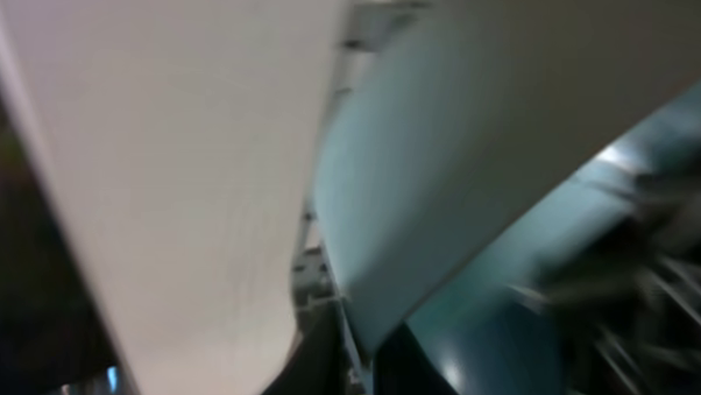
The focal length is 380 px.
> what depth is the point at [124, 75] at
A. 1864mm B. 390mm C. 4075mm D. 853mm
B
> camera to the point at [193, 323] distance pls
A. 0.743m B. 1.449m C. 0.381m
A
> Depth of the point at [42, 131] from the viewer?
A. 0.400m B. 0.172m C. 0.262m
A
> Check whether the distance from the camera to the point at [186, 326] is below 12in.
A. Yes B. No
B
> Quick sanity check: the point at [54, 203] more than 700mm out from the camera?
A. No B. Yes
A
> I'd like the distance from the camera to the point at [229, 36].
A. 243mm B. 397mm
B
